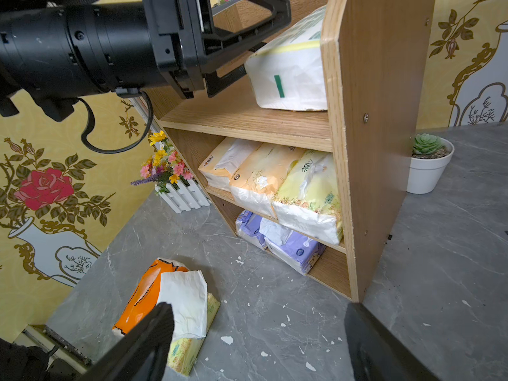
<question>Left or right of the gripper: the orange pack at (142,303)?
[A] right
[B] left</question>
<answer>[B] left</answer>
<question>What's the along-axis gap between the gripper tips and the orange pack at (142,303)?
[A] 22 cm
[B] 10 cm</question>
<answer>[A] 22 cm</answer>
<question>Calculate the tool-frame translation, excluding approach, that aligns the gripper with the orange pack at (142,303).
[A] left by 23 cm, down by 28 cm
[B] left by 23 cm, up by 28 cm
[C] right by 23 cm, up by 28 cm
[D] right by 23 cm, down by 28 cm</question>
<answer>[A] left by 23 cm, down by 28 cm</answer>
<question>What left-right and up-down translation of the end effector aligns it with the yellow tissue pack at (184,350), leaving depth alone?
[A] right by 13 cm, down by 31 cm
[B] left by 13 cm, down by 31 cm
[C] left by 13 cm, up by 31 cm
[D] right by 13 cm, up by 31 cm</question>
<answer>[B] left by 13 cm, down by 31 cm</answer>
